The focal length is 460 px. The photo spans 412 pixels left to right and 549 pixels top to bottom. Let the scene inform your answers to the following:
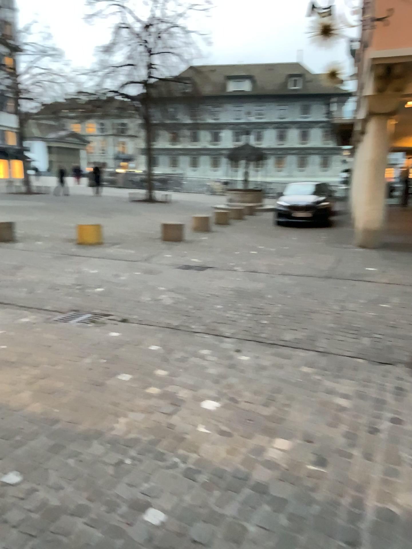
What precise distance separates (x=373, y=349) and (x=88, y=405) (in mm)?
2346

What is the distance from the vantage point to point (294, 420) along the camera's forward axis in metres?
2.63

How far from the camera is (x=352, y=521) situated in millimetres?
1853

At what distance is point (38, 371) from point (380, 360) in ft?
8.42

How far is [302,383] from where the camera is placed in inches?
123

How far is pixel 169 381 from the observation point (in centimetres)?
312

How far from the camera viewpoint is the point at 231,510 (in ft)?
6.20

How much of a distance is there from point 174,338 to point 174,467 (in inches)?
73.9

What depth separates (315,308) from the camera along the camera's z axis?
15.9 feet

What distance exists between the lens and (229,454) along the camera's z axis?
7.47 feet

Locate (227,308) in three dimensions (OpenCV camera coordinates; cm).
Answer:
(24, 43, 488)

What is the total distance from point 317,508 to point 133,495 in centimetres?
78

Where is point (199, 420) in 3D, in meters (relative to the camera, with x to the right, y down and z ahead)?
(-0.03, 0.86, 2.61)

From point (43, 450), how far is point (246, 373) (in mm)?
1501

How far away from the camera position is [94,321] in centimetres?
443

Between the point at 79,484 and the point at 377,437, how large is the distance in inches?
61.2

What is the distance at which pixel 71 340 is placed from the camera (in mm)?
3904

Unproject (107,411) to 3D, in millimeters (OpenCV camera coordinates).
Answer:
(-573, 839, 2686)
